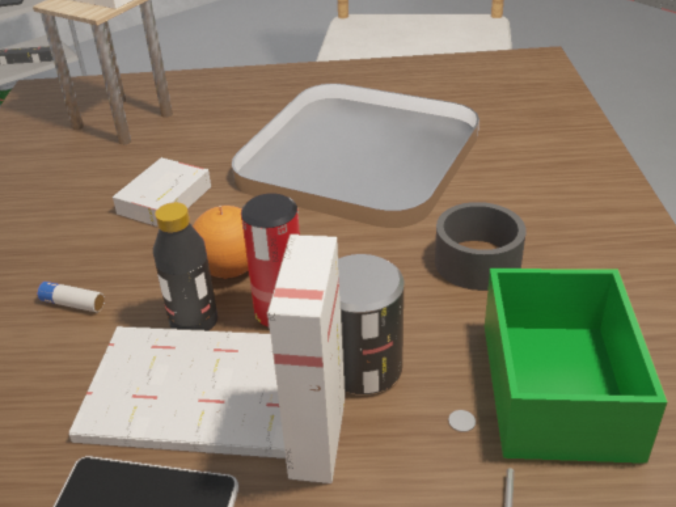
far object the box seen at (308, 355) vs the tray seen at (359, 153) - the tray
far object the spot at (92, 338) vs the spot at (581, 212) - the spot at (581, 212)
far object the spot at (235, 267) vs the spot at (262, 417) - the spot at (235, 267)
